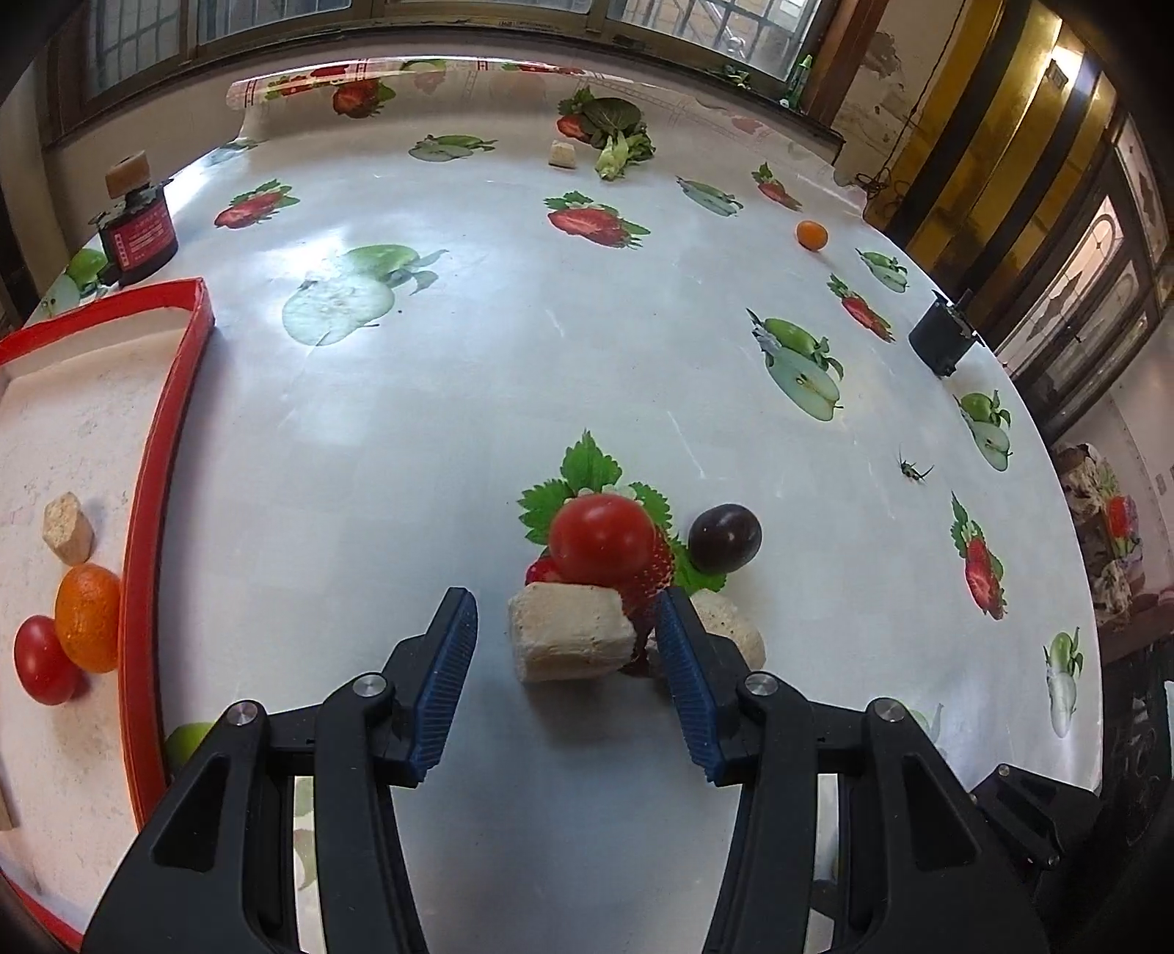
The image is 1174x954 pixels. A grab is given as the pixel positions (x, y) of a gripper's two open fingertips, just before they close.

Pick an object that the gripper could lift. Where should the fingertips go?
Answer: [[675, 605], [735, 493]]

